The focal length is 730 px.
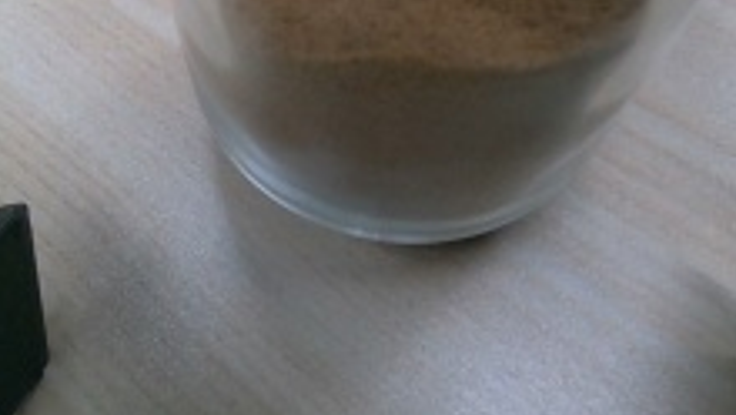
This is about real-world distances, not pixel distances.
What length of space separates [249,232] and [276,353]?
0.025 meters

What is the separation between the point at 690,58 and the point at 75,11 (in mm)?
143

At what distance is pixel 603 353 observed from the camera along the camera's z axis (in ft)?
0.446

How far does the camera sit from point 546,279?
0.465ft

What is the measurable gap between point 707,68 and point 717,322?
61 millimetres

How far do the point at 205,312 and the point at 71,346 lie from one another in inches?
0.99

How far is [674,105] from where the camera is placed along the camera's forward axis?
162 mm

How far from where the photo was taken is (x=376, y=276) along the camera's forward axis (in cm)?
14.0

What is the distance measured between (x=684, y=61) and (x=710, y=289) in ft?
0.181

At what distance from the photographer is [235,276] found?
0.455 feet

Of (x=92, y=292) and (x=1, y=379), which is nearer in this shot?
(x=1, y=379)

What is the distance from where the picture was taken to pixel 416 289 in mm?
140

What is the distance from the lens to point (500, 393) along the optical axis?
5.17 inches

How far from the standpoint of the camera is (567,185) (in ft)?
0.495

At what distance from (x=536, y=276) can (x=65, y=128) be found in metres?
0.102

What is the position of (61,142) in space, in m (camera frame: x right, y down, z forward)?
(-0.065, -0.014, 0.151)

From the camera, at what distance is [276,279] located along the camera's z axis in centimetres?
13.9

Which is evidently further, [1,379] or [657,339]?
[657,339]

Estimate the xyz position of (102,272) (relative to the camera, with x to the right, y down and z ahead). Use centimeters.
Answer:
(-5.2, 1.3, 13.8)

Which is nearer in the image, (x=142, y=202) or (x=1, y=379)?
(x=1, y=379)

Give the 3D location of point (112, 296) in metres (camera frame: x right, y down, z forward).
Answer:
(-0.049, 0.017, 0.136)
